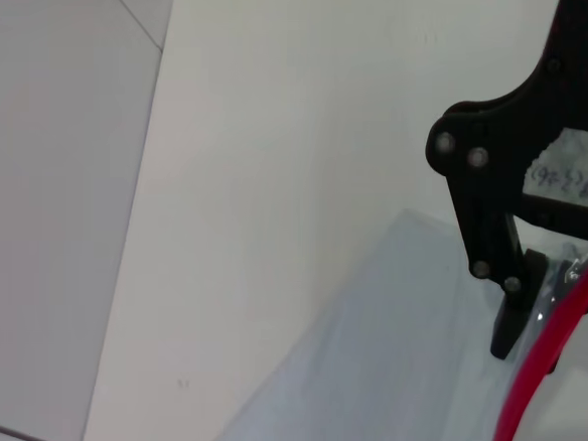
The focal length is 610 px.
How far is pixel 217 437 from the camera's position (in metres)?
0.358

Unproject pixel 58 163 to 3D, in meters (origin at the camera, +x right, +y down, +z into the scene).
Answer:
(-0.161, -0.039, 0.419)

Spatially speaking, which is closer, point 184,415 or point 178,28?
point 184,415

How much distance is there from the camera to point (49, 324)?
0.398m

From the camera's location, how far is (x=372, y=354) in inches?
13.11

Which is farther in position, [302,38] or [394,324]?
[302,38]

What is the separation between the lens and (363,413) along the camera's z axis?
1.054ft

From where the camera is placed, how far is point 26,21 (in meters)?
0.405

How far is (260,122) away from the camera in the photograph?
0.447 m

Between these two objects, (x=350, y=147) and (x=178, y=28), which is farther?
(x=178, y=28)

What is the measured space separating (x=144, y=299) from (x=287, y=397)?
13.9 centimetres

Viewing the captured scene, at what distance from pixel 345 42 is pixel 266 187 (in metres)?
0.118

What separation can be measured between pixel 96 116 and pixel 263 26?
14.8 cm

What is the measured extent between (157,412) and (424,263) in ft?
0.628

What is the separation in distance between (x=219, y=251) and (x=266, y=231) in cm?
3.7

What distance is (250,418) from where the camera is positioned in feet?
1.158

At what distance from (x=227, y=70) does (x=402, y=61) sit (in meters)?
0.151

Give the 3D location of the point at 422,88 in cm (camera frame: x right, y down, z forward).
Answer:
(8.0, -8.3, 38.8)

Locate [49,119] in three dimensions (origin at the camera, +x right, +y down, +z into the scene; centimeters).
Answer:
(-16.6, -6.9, 41.7)

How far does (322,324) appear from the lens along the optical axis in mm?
355

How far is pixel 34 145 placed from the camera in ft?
1.320
